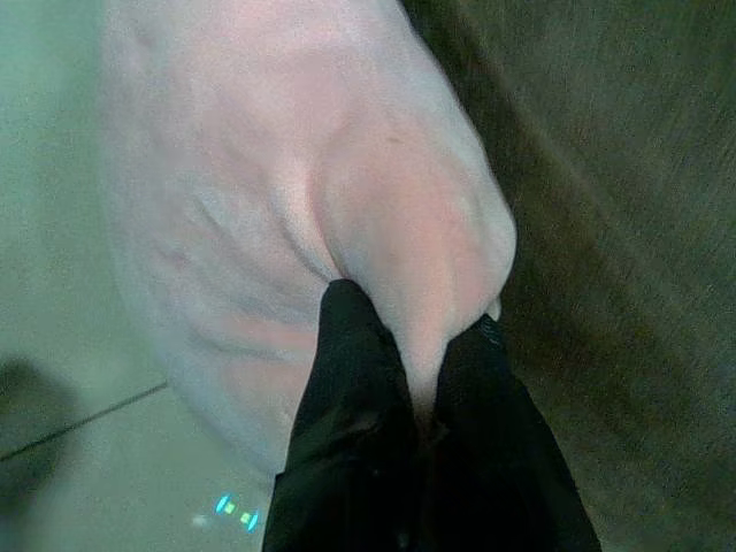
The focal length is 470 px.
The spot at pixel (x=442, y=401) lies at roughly 6 cm from the camera.
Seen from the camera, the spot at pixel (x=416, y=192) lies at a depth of 8 cm.
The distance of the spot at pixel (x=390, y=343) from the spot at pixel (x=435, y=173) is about 3 cm.
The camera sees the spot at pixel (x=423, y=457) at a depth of 6 cm.
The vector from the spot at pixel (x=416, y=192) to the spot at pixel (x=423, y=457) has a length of 4 cm.
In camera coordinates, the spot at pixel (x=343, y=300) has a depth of 8 cm.
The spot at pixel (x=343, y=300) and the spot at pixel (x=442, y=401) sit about 2 cm from each other.
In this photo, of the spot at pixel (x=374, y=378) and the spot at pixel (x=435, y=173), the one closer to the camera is the spot at pixel (x=374, y=378).
